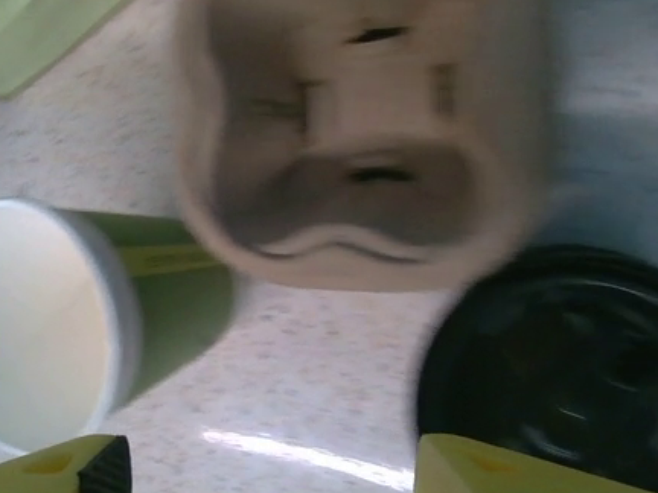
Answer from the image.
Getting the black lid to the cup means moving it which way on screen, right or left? left
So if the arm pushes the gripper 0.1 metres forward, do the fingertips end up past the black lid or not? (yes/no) yes
